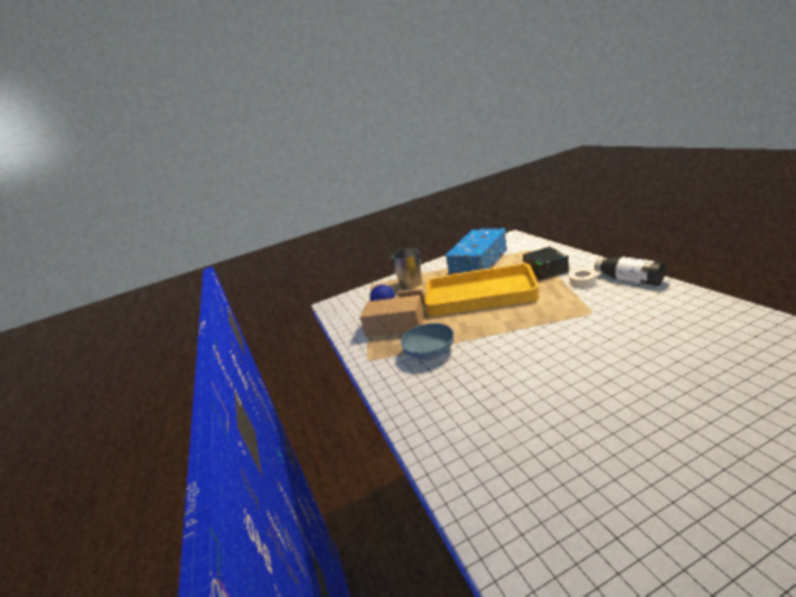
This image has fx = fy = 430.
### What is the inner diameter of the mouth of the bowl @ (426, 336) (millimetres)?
95

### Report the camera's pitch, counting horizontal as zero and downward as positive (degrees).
25

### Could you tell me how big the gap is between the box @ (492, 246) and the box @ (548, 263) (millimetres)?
76

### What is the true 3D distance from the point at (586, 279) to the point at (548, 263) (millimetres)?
92

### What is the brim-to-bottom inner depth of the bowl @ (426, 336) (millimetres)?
26

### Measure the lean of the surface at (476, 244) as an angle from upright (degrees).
89

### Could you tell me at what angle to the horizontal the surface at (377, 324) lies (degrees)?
89

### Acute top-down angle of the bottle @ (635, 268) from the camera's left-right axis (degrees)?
51

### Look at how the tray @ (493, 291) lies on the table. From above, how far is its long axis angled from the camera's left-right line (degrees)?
6

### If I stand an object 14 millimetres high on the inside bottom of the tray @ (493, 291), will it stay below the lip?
Yes

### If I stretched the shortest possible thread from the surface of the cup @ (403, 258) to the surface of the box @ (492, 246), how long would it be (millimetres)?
60

